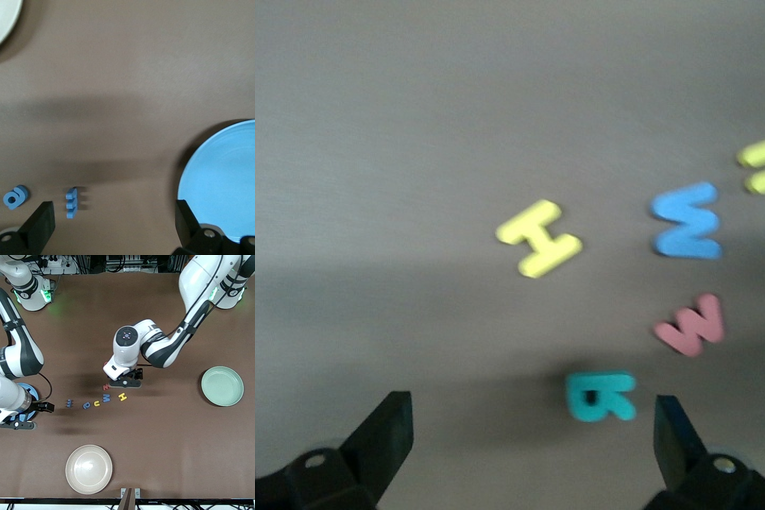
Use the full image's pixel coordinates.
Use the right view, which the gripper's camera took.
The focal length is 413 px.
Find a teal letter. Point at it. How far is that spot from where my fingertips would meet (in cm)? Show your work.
Where the fingertips would meet: pixel (533, 415), depth ~ 16.4 cm
Teal letter: pixel (599, 397), depth ~ 21.2 cm
Forward = object depth - fingertip depth = 21.2 - 16.4 = 4.8 cm
Right of the fingertips ~ 3.1 cm
Down from the fingertips ~ 0.9 cm
Straight-line distance = sqrt(forward**2 + right**2 + down**2) = sqrt(4.8**2 + 3.1**2 + 0.9**2) = 5.8 cm
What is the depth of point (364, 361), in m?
0.21
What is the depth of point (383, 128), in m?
0.20
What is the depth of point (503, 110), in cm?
20.6
